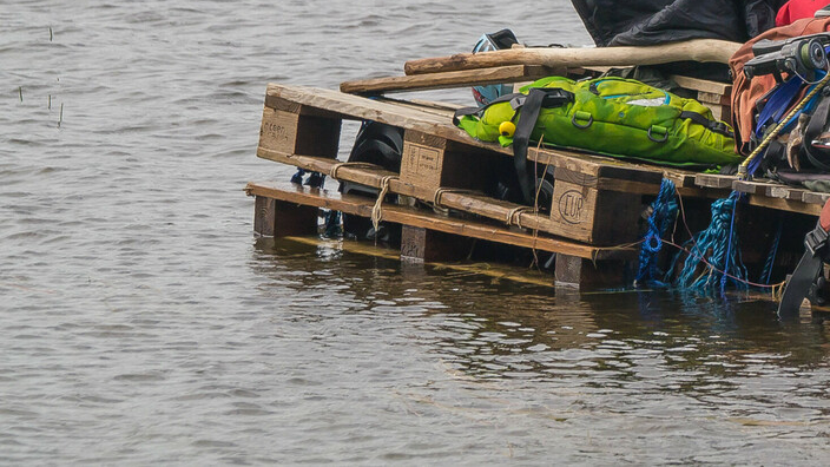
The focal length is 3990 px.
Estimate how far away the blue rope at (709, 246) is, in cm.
1310.2
